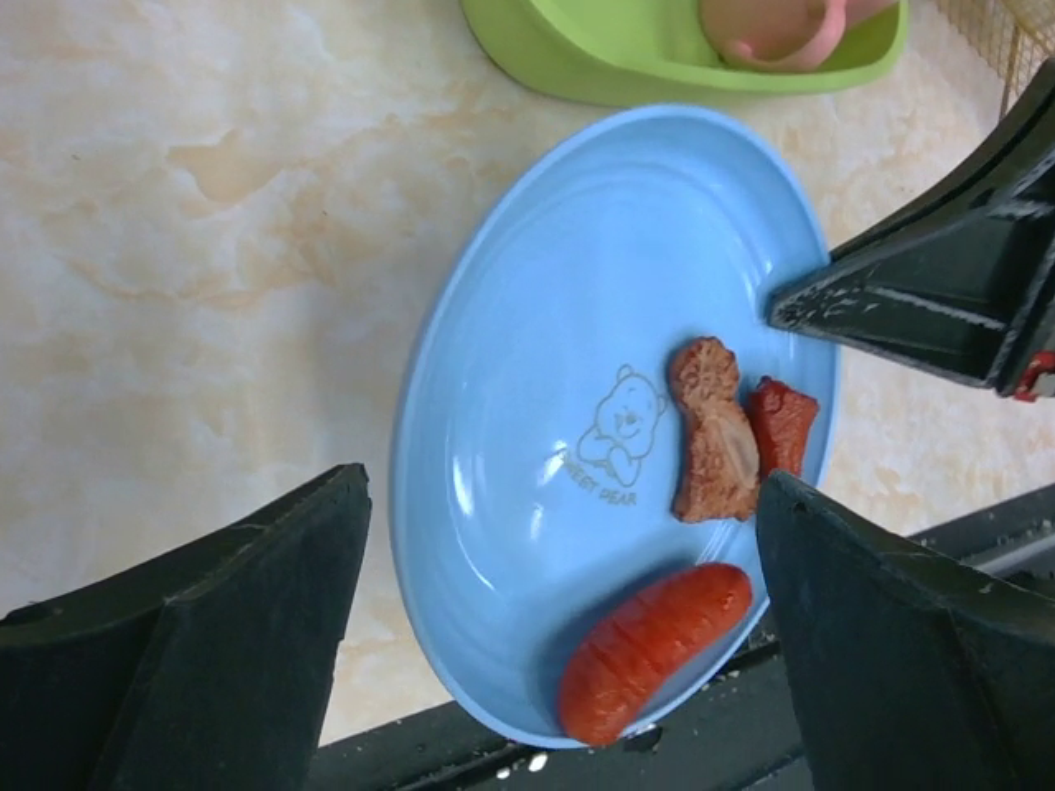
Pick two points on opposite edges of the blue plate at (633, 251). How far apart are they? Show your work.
True size ≈ 18.9 cm
Opposite edges: (485, 722), (741, 127)
Size in pixels = √((741 − 485)² + (722 − 127)²) = 648 px
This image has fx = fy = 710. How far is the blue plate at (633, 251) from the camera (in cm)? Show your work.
Depth = focal length × true size / size in pixels = 710 × 18.9 / 648 = 20.7 cm
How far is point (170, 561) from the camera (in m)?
0.094
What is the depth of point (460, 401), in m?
0.194
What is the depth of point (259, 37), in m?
0.305
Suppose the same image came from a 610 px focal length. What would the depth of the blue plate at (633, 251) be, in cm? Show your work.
Depth = focal length × true size / size in pixels = 610 × 18.9 / 648 = 17.8 cm
